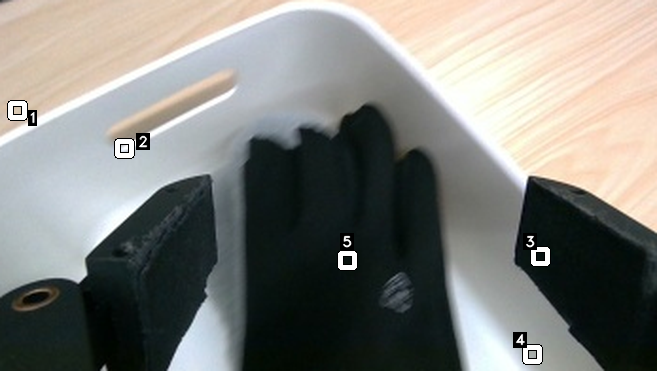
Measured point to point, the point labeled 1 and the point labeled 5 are 0.26 m apart.
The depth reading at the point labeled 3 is 0.09 m.
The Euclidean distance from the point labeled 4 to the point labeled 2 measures 0.25 m.
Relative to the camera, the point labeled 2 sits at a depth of 0.21 m.
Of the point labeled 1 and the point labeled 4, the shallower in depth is the point labeled 4.
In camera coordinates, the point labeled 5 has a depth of 0.21 m.
